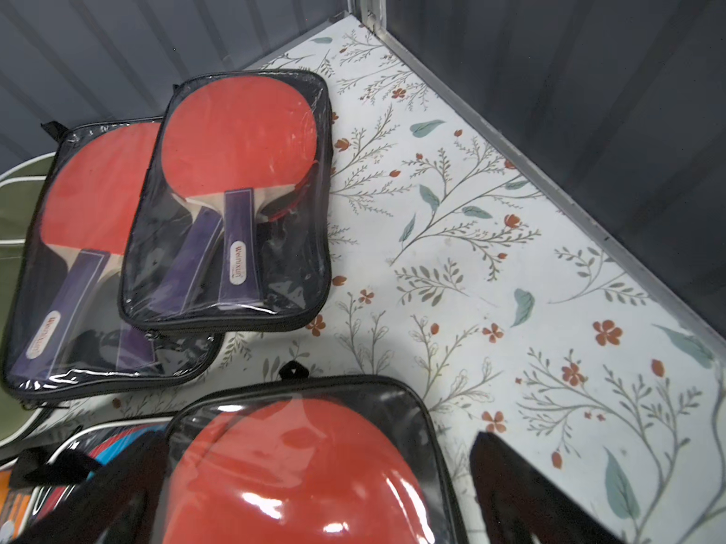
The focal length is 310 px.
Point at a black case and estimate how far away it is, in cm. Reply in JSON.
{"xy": [290, 226], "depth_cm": 26.3}
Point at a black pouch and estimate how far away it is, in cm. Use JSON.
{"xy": [226, 265], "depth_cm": 24.4}
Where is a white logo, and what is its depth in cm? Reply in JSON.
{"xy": [37, 346], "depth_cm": 23.5}
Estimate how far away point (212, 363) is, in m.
0.261
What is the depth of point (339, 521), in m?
0.170
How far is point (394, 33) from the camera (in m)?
0.413
